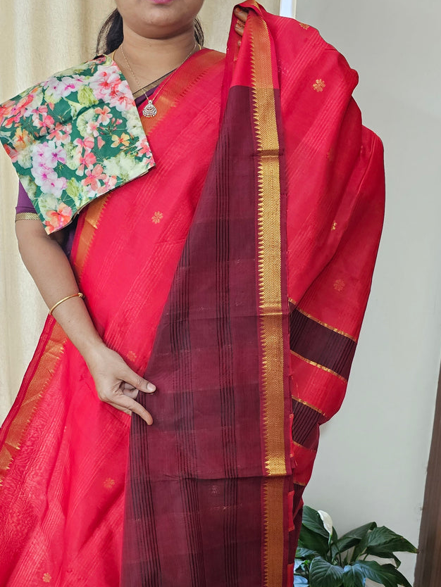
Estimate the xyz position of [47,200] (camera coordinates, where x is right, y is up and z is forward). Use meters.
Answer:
(-0.27, 0.14, 1.22)

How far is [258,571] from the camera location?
1202mm

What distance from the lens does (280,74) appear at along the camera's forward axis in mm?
1200

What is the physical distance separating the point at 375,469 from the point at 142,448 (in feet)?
2.79

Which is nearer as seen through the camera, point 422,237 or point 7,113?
point 7,113

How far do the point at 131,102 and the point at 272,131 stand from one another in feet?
0.72

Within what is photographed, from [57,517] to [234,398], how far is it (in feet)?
1.35

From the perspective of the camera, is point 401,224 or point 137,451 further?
point 401,224

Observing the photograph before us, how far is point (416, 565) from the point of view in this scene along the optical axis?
6.19 ft

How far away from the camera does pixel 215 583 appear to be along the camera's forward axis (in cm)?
117

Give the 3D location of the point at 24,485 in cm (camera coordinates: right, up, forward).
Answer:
(-35, -34, 135)

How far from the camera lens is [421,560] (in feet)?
6.13

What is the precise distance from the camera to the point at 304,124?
3.87 ft

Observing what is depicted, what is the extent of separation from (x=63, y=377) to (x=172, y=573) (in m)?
0.39

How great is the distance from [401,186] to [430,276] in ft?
0.68

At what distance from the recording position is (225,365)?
3.78 feet

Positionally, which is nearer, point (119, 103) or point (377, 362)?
point (119, 103)

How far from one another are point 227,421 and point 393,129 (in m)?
0.85

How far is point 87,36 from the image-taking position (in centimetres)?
165

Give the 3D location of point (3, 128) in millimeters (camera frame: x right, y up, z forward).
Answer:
(-337, 255, 1228)

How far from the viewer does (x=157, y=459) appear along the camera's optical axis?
3.80ft
